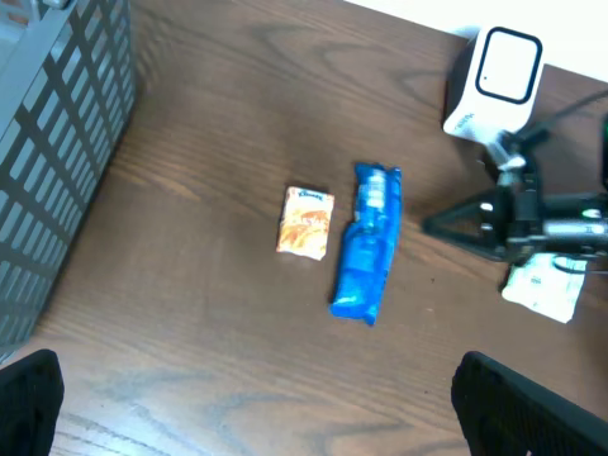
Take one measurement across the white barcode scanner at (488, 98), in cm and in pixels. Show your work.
True size ≈ 13.2 cm
Edge pixels: (478, 140), (507, 28)
Size in pixels = √((507 - 478)² + (140 - 28)²) = 116 px
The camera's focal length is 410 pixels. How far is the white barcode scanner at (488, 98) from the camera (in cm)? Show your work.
Depth = focal length × true size / size in pixels = 410 × 13.2 / 116 = 46.7 cm
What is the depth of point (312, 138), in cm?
51.2
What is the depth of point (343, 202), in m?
0.495
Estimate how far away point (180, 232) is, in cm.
46.4
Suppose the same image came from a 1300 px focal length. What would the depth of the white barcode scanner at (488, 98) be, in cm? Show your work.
Depth = focal length × true size / size in pixels = 1300 × 13.2 / 116 = 147.9 cm
